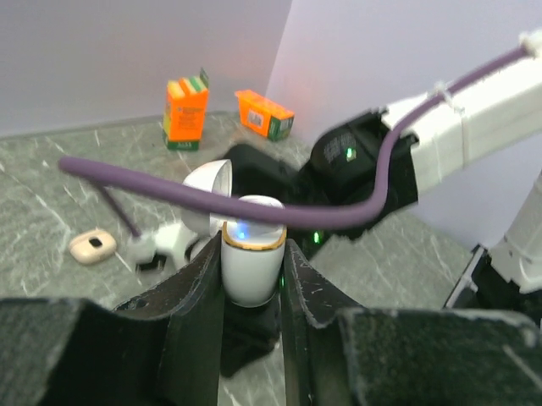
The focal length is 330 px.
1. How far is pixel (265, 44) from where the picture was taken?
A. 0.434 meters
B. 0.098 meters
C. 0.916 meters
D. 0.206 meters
C. 0.916 meters
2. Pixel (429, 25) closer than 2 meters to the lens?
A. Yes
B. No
A. Yes
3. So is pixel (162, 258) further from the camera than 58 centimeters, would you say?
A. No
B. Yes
A. No
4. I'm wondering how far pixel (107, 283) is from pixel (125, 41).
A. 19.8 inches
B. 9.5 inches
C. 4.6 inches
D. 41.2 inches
A. 19.8 inches
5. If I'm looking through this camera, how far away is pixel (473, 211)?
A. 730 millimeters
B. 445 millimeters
A. 730 millimeters
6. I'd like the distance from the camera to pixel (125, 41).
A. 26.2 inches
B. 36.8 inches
A. 26.2 inches
